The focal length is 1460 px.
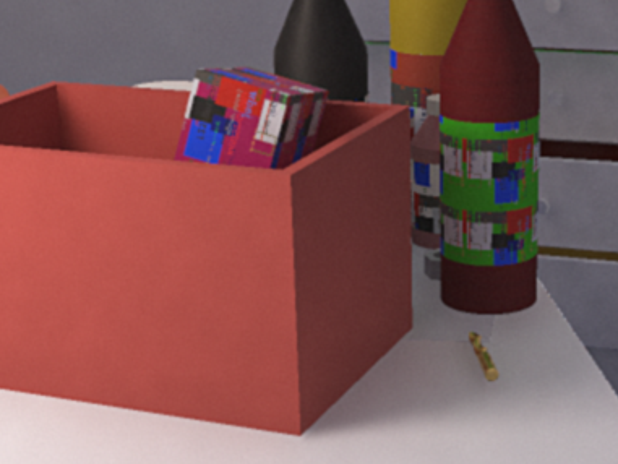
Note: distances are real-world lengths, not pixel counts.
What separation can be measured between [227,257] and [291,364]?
7.7 cm

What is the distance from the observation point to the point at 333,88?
45.04 inches

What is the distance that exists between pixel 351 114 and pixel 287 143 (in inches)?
3.72

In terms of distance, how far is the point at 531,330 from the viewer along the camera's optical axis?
3.535 feet

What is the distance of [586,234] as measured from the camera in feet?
7.763

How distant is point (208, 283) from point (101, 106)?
0.277 m

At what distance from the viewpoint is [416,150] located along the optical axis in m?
1.255

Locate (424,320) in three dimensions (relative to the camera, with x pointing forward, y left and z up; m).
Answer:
(1.104, -0.088, -0.067)

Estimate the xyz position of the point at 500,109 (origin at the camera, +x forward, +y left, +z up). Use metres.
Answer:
(1.062, -0.140, 0.090)

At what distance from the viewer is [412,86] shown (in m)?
1.323

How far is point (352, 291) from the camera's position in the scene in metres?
0.973

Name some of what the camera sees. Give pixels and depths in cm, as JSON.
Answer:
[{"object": "bottle", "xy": [489, 138], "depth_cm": 106.9}, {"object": "box", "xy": [250, 119], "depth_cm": 93.9}]

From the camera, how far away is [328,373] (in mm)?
948

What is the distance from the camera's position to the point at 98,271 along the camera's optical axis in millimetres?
945

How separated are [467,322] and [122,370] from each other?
10.99 inches
